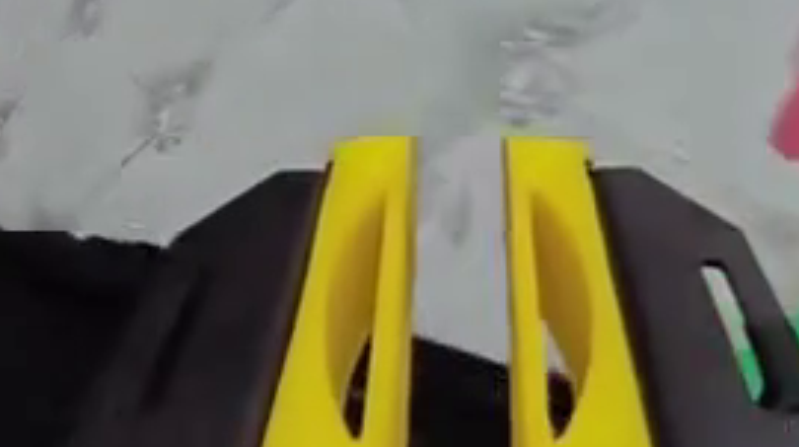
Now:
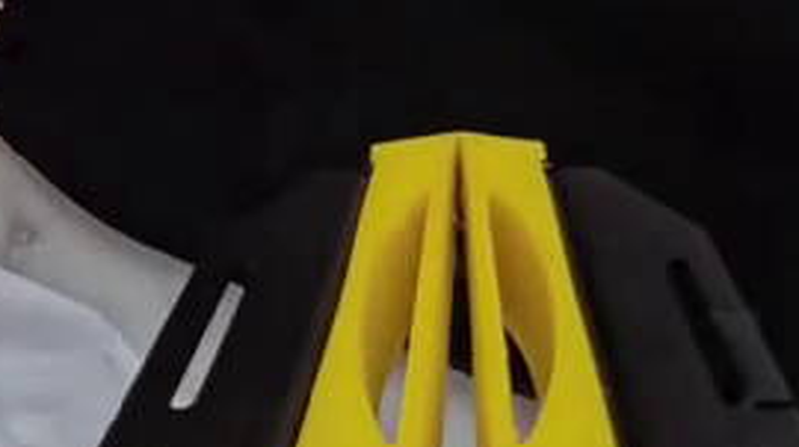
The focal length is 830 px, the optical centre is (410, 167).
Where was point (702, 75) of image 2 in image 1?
out of view
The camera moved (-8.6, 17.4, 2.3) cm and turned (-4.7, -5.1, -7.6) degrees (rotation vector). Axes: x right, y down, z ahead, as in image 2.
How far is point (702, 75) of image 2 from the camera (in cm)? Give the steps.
Same point in image 1: out of view, so can't triangulate
Depth ≈ 35.1 cm
